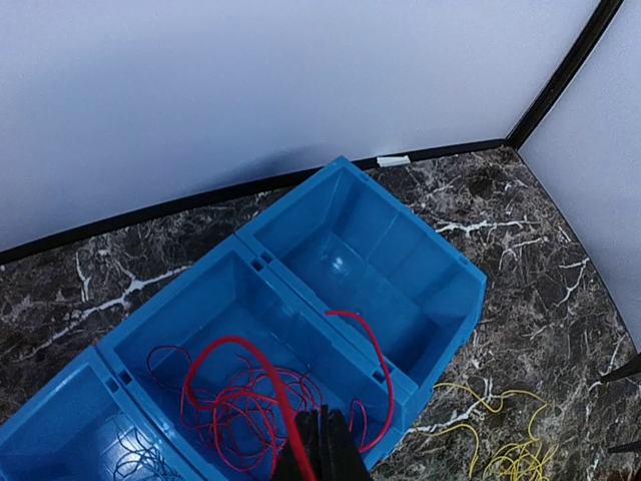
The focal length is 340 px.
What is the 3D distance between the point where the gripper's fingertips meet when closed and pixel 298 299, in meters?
0.183

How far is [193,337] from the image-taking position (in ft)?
1.135

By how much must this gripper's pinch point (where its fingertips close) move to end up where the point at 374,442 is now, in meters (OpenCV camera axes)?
(0.055, 0.130, 0.184)

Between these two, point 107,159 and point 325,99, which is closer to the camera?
point 107,159

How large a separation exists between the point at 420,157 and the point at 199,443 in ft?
1.812

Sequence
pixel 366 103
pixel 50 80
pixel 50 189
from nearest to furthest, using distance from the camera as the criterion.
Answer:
1. pixel 50 80
2. pixel 50 189
3. pixel 366 103

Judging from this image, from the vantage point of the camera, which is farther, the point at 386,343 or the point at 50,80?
the point at 386,343

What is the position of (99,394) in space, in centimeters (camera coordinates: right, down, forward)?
(-19.3, 13.8, 25.0)

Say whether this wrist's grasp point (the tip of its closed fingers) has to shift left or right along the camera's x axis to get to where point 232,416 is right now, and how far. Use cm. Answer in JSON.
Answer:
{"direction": "left", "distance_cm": 8.3}

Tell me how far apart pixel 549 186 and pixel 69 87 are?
0.877m

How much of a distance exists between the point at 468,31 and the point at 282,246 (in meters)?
0.385

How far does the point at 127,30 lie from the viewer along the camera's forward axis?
0.233m

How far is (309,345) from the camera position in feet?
0.989

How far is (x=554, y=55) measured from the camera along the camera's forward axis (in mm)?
481

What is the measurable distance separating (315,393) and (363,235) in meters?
0.189

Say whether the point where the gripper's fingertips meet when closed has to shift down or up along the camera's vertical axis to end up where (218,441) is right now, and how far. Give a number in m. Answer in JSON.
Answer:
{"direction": "down", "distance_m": 0.138}

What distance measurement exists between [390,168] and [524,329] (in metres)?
0.325

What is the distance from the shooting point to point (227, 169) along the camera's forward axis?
450mm

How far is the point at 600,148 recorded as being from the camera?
50.9 centimetres

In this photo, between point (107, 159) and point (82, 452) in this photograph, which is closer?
point (82, 452)

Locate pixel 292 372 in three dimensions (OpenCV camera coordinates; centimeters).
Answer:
(-2.0, 13.7, 34.6)

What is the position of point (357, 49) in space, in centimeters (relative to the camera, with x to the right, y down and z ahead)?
(5.3, -22.5, 35.7)

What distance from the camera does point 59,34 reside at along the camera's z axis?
20.0 cm

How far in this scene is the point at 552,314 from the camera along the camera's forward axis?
44.7 centimetres

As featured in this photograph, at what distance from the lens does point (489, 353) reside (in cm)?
39.8

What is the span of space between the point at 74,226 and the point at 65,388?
10.95 inches

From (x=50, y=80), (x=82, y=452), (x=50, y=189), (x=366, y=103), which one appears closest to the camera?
(x=50, y=80)
